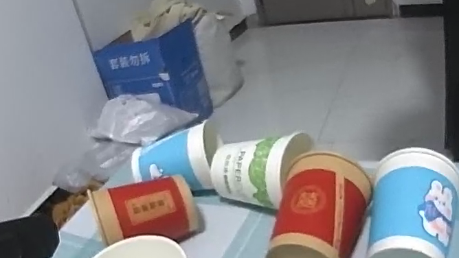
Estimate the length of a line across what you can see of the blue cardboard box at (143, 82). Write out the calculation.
Real size ≈ 36.9 cm
Opposite edges: (106, 92), (202, 67)
Size in the image = √((202 − 106)² + (92 − 67)²) = 99 px
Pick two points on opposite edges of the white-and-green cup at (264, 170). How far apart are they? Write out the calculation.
Real size ≈ 6.1 cm
Opposite edges: (259, 139), (270, 208)
Size in the image = √((270 − 259)² + (208 − 139)²) = 70 px
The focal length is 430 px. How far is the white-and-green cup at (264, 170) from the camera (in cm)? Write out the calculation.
Depth = focal length × real size ÷ size in the image = 430 × 6.1 ÷ 70 = 37.5 cm
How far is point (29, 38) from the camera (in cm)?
118.2
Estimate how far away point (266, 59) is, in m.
2.121
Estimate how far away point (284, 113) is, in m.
1.566
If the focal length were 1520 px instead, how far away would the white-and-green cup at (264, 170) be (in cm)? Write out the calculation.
Depth = focal length × real size ÷ size in the image = 1520 × 6.1 ÷ 70 = 132.5 cm
